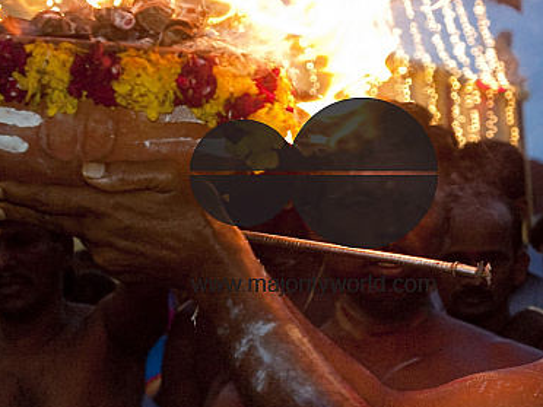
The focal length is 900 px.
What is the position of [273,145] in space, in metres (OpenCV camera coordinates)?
(0.01, -0.16, 2.52)

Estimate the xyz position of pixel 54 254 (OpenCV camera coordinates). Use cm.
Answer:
(-107, 25, 448)

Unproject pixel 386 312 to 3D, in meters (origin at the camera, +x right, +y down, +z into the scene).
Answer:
(0.47, 0.44, 3.62)

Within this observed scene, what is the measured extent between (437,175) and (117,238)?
249 cm

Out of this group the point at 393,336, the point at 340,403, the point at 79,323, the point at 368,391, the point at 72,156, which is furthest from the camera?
the point at 79,323

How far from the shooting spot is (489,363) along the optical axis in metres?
3.40

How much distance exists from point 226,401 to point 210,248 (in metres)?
1.54

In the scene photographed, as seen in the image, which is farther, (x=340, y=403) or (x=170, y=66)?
(x=170, y=66)

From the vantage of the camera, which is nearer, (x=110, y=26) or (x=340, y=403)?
(x=340, y=403)

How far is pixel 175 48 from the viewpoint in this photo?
252 centimetres

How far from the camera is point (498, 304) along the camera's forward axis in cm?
467

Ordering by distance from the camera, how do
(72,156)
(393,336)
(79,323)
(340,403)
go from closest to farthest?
(340,403) < (72,156) < (393,336) < (79,323)

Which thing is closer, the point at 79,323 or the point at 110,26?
the point at 110,26

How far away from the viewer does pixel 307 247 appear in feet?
7.66

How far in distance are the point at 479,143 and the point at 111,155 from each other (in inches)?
131

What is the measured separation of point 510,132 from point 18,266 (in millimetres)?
13952

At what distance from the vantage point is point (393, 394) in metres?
2.87

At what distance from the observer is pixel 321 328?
386 centimetres

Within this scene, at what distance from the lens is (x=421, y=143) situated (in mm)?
4095

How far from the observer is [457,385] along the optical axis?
281 cm

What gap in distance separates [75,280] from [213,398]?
8.64 ft

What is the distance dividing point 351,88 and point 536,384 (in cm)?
122

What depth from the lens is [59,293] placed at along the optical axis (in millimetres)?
4445
